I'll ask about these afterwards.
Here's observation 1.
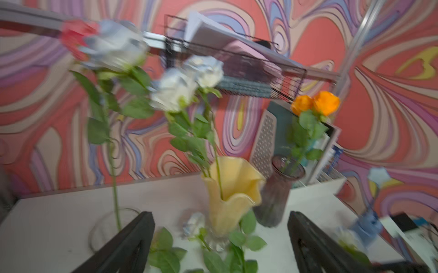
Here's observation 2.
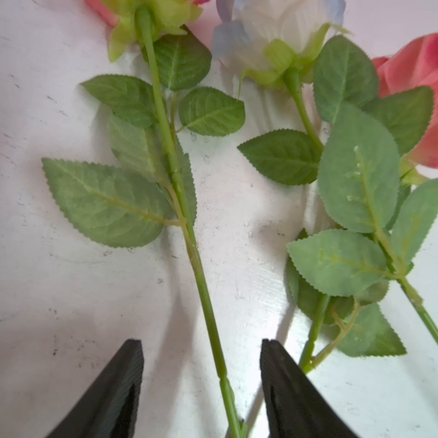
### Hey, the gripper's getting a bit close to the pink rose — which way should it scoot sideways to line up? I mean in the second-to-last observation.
left

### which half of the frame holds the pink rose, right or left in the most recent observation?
right

